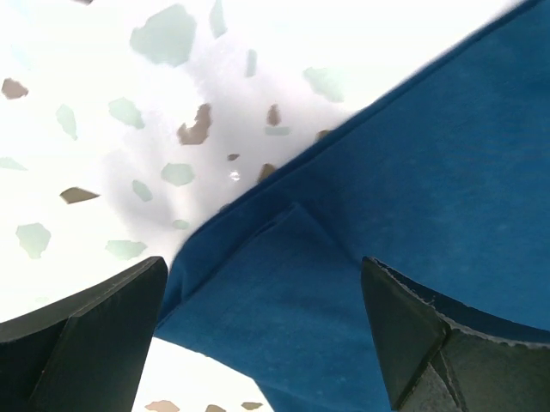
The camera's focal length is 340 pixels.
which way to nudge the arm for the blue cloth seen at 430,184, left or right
right

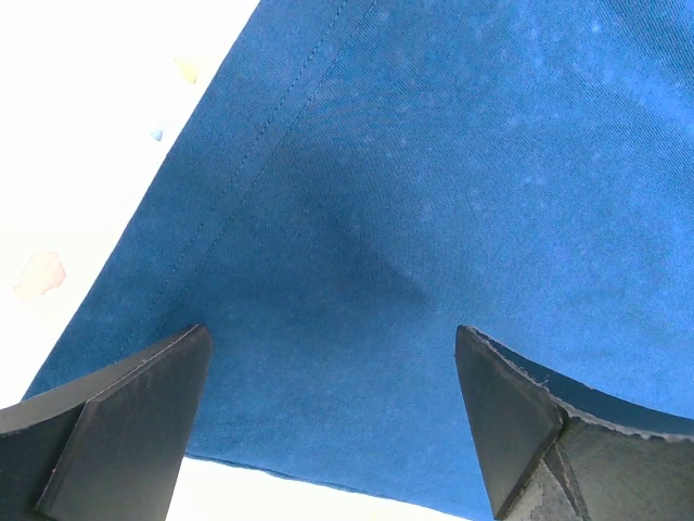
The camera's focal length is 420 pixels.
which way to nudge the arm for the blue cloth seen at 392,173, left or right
right

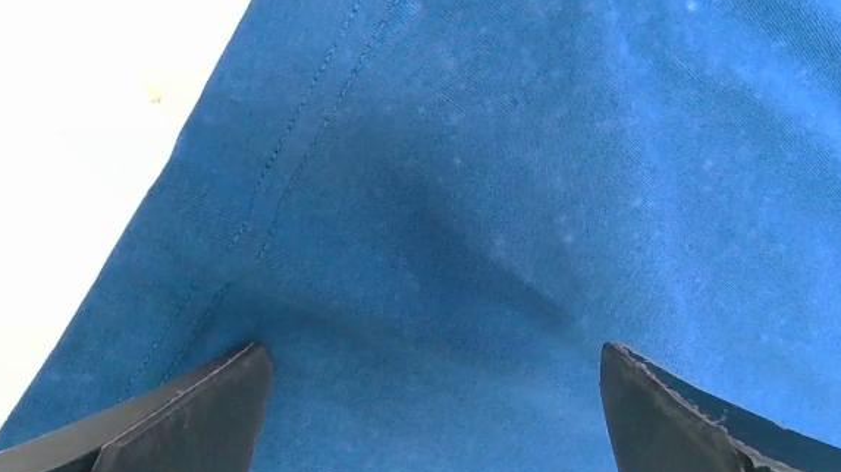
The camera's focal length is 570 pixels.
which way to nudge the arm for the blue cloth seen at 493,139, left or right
right

